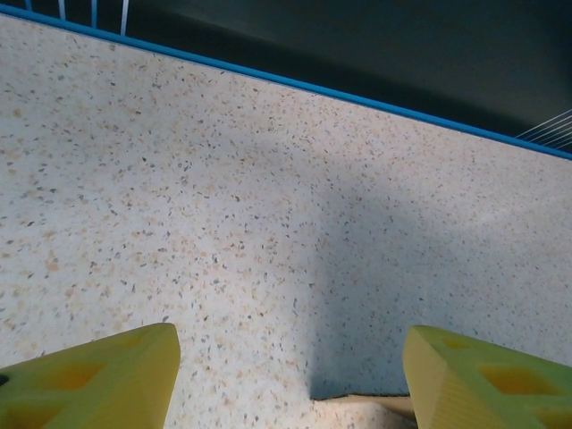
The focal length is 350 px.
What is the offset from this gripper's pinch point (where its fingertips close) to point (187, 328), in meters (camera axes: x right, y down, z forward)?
(-0.059, 0.033, 0.110)

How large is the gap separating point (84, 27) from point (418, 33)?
0.827ft

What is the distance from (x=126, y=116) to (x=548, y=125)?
0.517 metres

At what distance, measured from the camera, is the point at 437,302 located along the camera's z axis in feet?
0.999

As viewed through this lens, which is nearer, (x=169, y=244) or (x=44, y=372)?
(x=44, y=372)

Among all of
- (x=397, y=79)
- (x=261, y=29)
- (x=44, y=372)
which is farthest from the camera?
(x=397, y=79)

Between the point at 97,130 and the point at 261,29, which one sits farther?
the point at 261,29

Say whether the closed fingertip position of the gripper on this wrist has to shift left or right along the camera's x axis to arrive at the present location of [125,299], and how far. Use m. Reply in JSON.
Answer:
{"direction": "left", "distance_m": 0.090}

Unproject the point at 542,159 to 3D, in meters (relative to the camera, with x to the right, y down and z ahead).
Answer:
(0.357, -0.076, 0.480)

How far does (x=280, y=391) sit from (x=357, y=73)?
274 mm

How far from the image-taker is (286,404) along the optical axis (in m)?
0.217

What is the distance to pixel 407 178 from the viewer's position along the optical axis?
1.095 ft

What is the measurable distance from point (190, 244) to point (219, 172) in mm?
55

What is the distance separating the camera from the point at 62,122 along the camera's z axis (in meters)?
0.203

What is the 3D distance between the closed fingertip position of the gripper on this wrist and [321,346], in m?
0.159

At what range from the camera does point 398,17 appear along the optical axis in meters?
0.265

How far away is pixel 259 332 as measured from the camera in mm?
222

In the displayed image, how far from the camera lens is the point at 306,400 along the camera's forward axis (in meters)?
0.223

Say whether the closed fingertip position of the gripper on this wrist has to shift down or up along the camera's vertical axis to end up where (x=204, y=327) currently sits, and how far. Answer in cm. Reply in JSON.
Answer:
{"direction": "down", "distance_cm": 3.4}

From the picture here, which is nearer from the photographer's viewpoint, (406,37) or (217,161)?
(217,161)

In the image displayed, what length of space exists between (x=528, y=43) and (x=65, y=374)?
1.304 ft

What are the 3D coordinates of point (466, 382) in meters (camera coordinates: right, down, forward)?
(0.033, 0.030, 0.062)

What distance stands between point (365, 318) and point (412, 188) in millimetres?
139

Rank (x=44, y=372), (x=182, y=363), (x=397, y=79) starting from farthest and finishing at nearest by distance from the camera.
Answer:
(x=397, y=79)
(x=182, y=363)
(x=44, y=372)

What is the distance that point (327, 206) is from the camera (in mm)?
278

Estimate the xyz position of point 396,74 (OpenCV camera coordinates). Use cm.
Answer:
(10.5, -13.3, 33.0)

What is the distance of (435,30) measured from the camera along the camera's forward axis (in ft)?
0.923
